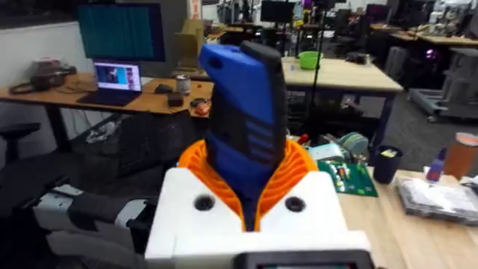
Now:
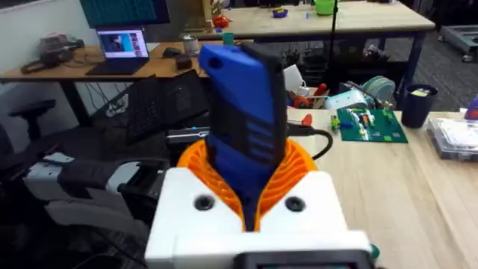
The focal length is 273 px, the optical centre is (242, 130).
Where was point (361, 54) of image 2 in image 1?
[339, 106]
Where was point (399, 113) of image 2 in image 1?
[372, 168]
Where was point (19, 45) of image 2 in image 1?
[11, 65]
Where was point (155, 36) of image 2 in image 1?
[149, 72]
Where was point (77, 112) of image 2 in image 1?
[57, 136]
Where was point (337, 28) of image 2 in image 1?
[318, 82]
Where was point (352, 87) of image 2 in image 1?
[331, 140]
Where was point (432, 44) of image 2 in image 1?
[401, 103]
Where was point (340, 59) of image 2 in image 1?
[321, 109]
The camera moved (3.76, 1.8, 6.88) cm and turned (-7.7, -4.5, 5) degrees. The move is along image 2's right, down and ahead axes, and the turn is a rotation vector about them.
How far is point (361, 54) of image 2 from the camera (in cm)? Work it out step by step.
Same point in image 1: (339, 106)
Lens distortion: small
With the camera's turn undone = (339, 106) rotated by (7.7, 4.5, -5) degrees = (362, 57)
Disparity in y = 57 - 54 = 3 px, too small to triangulate
Depth: about 244.5 cm
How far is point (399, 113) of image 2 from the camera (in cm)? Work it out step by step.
Same point in image 1: (372, 168)
Lens distortion: small
With the camera's turn undone = (372, 168) rotated by (7.7, 4.5, -5) degrees = (400, 119)
Disparity in y = 119 - 113 = 6 px, too small to triangulate
Depth: about 80.0 cm
